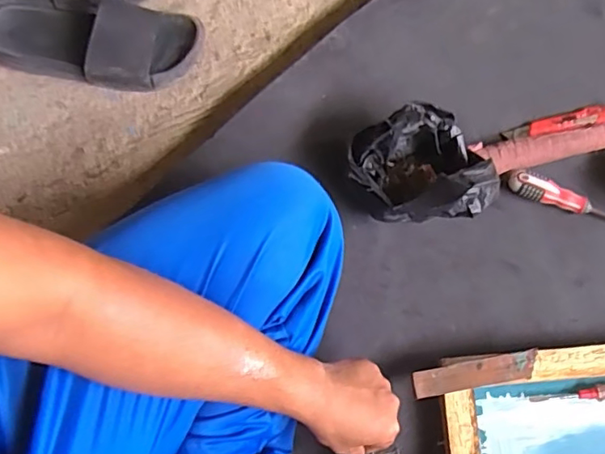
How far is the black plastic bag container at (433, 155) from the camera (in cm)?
68.0
